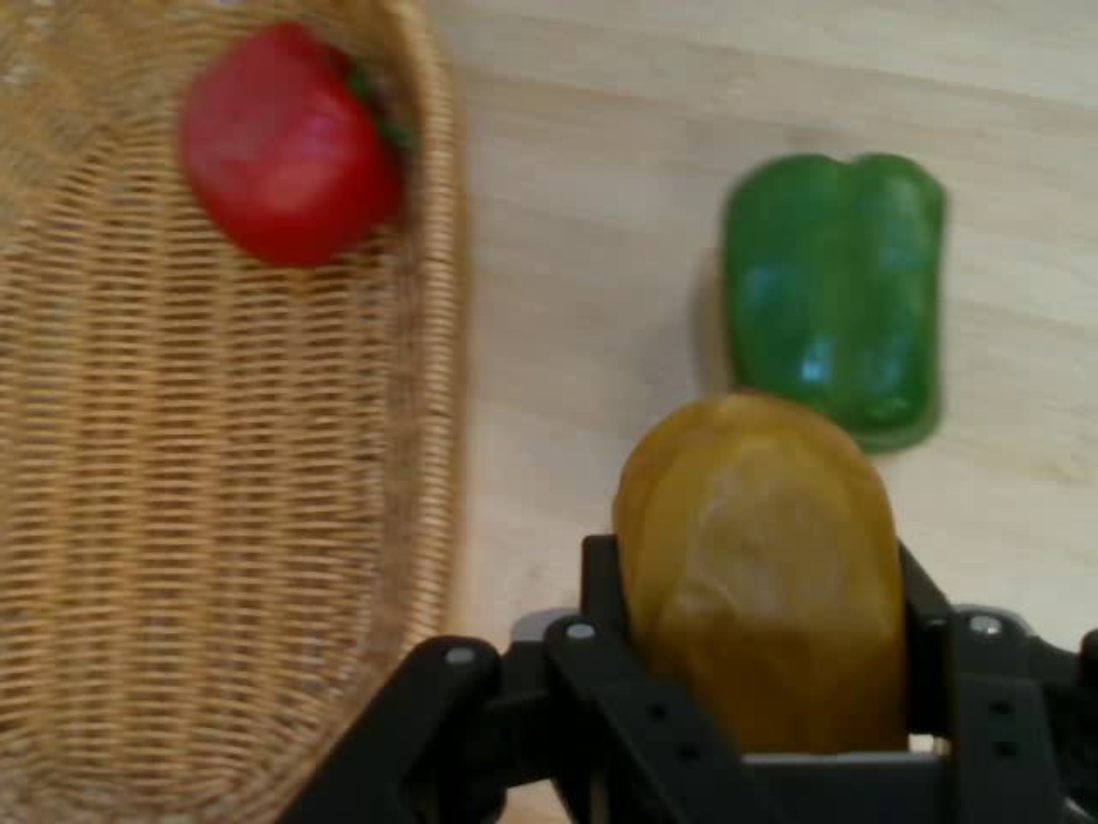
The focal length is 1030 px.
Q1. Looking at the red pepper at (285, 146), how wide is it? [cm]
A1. It's about 6.3 cm across.

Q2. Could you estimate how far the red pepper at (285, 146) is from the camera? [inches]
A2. 12.5 in from the camera.

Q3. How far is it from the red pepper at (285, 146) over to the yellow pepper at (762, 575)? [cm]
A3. Close to 22.8 cm.

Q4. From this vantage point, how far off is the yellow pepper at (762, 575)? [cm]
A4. About 14.9 cm from the camera.

